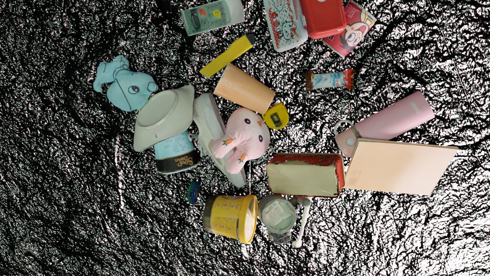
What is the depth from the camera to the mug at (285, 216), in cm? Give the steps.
Edge pixels: (258, 206), (309, 206)
Actual size parallel to the image plane: about 12.2 cm
Apparent size = 309 - 258 = 51 px
Focal length: about 350 px
Distance from the camera = focal length * actual size / apparent size = 350 * 12.2 / 51 = 83.7 cm
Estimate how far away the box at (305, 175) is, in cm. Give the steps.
Edge pixels: (266, 174), (344, 175)
Actual size parallel to the image plane: about 17.7 cm
Apparent size = sqrt((344 - 266)^2 + (175 - 174)^2) = 78 px
Distance from the camera = focal length * actual size / apparent size = 350 * 17.7 / 78 = 79.4 cm
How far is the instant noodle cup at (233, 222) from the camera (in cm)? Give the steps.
Edge pixels: (203, 218), (257, 218)
Actual size parallel to the image plane: about 13.6 cm
Apparent size = 257 - 203 = 54 px
Distance from the camera = focal length * actual size / apparent size = 350 * 13.6 / 54 = 88.1 cm
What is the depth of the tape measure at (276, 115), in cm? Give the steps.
Edge pixels: (264, 122), (287, 110)
Actual size parallel to the image plane: about 5.9 cm
Apparent size = sqrt((287 - 264)^2 + (122 - 110)^2) = 26 px
Distance from the camera = focal length * actual size / apparent size = 350 * 5.9 / 26 = 79.4 cm
